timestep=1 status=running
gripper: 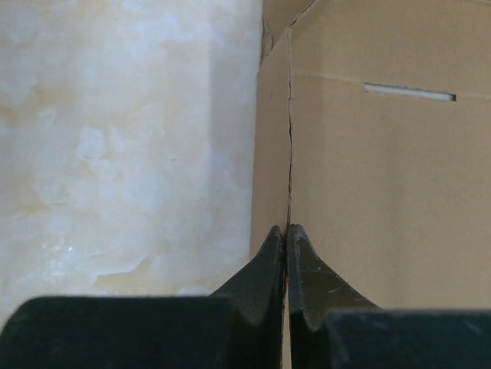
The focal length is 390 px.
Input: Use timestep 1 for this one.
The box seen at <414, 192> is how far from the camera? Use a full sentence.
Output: Seen from the camera, the box seen at <414, 192> lies at a depth of 21.6 cm.
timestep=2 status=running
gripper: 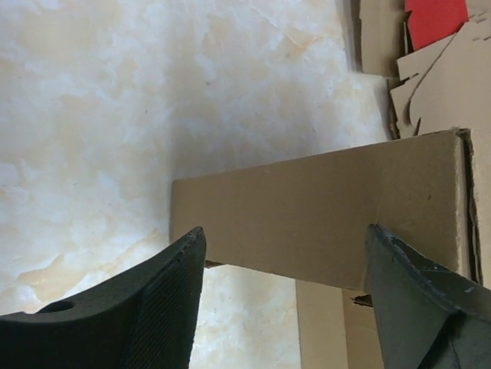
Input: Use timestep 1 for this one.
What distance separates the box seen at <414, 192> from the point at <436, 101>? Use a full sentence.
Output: The actual distance between the box seen at <414, 192> and the point at <436, 101> is close to 5.7 cm.
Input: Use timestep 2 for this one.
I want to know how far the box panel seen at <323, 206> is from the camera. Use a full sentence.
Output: The z-distance from the camera to the box panel seen at <323, 206> is 16.9 cm.
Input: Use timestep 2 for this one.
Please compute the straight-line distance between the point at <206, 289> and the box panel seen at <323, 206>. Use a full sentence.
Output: As the crow flies, the point at <206, 289> to the box panel seen at <323, 206> is 21.4 cm.
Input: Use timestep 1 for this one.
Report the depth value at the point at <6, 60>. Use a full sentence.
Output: The scene depth at the point at <6, 60> is 21.2 cm.
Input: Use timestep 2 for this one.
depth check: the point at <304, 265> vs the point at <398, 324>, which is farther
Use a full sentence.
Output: From the camera's viewpoint, the farther of the point at <304, 265> and the point at <398, 324> is the point at <304, 265>.
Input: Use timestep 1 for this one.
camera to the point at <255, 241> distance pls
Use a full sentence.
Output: The z-distance from the camera to the point at <255, 241> is 19.9 cm.
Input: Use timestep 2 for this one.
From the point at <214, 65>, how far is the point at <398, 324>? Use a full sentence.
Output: Going straight from the point at <214, 65> to the point at <398, 324> covers 30.8 cm.
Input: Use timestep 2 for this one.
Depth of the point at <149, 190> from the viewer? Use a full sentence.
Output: The camera is separated from the point at <149, 190> by 33.1 cm.
